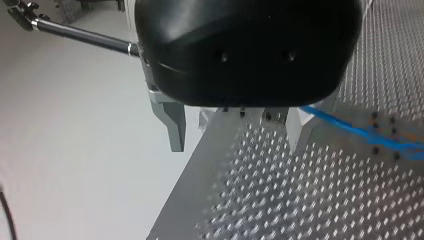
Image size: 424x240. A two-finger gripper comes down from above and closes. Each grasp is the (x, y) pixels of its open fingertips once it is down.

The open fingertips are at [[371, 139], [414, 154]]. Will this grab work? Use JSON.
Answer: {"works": true}

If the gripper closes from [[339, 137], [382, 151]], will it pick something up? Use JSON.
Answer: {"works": false, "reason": "misses"}

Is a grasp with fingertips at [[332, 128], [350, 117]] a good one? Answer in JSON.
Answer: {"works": false, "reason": "finger_hits_object"}

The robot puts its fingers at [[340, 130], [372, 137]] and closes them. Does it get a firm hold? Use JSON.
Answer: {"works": false, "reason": "finger_hits_object"}

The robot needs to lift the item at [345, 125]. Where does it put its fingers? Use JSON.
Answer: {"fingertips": [[351, 121], [356, 144]]}

